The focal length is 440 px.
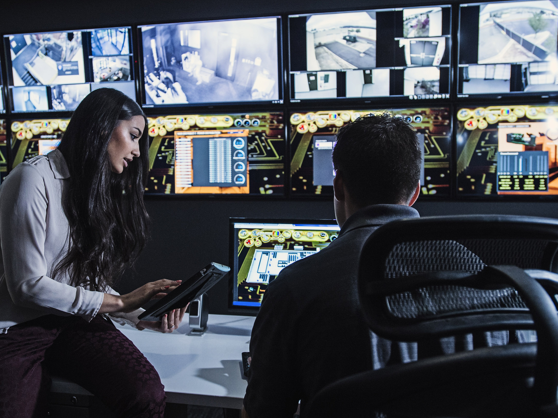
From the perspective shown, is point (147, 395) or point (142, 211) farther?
point (142, 211)

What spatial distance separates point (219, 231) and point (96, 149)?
1119mm

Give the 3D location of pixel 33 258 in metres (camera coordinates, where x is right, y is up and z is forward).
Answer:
(-0.67, -0.14, 1.18)

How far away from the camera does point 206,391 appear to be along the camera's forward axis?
3.97 ft

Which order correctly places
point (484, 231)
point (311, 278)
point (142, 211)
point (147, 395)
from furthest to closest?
point (142, 211) > point (147, 395) > point (311, 278) > point (484, 231)

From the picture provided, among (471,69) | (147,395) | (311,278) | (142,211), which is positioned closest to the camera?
(311,278)

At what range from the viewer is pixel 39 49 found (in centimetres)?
238

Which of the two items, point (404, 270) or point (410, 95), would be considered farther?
point (410, 95)

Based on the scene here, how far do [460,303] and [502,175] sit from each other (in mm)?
1837

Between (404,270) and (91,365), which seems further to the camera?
(91,365)

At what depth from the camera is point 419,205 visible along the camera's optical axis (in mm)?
2250

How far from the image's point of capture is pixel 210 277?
137 centimetres

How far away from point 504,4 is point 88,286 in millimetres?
2107

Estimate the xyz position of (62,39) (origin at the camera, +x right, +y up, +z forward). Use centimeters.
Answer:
(-117, 92, 235)

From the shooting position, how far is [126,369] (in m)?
1.22

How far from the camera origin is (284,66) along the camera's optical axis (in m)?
2.20

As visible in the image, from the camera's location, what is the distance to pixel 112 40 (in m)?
2.32

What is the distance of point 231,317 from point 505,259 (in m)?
1.58

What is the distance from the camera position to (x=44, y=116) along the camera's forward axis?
2.40 metres

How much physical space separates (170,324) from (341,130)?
0.94 meters

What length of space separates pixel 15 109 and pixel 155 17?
0.94 metres

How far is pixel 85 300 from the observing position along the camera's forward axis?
1.23m

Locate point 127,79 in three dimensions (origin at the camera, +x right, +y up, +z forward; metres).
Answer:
(-0.81, 0.69, 2.32)
